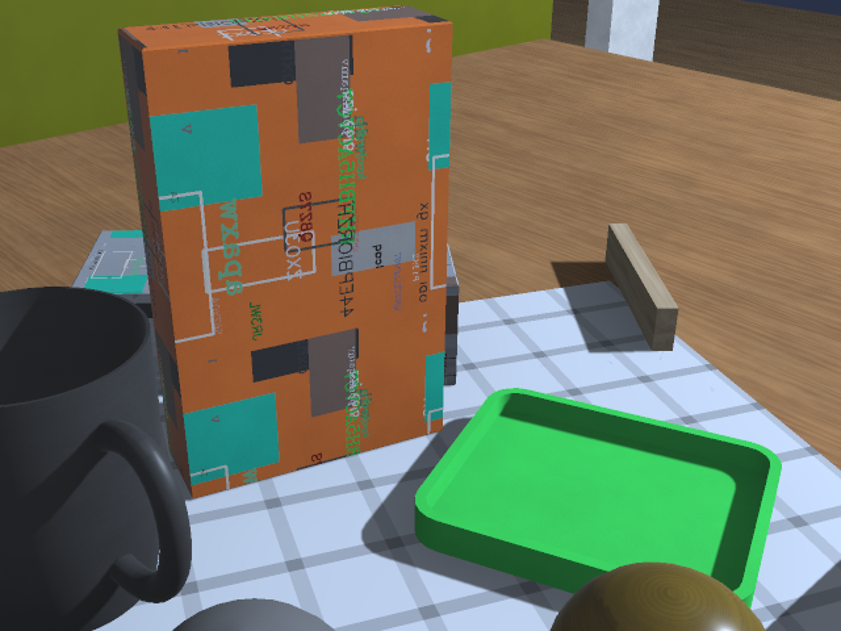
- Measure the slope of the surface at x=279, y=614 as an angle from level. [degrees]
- about 25°
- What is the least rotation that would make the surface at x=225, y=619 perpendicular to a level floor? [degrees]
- about 75°
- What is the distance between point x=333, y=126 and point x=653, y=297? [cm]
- about 23 cm
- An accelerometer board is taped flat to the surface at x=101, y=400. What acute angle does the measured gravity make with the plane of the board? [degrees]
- about 0°
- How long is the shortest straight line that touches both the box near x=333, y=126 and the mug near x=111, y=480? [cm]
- about 2 cm
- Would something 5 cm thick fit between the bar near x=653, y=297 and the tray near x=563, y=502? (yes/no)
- yes
